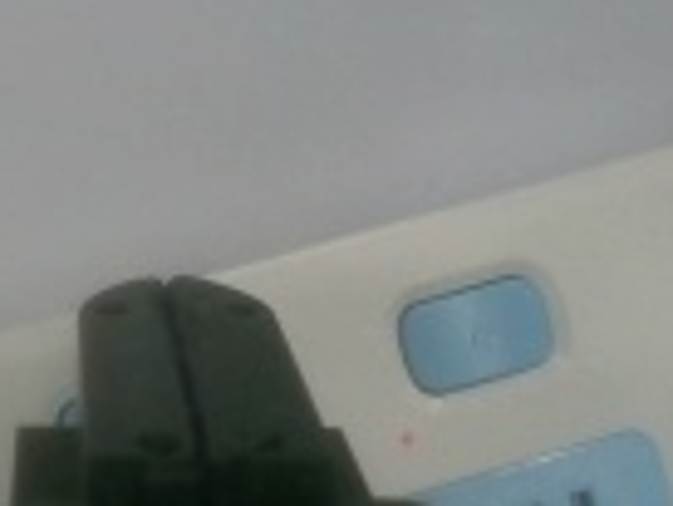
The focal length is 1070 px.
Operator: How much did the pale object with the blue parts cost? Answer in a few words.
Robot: The photo can't show that.
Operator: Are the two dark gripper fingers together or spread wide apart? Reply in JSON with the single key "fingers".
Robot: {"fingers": "together"}
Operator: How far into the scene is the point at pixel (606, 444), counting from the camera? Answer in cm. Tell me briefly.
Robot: Roughly 13.9 centimeters from the viewpoint.
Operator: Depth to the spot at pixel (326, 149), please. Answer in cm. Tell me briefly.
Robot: 16.6 centimeters.
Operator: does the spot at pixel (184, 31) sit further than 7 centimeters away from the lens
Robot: yes
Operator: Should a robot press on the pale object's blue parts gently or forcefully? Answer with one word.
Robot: Gently
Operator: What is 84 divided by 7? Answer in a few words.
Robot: It is 12.
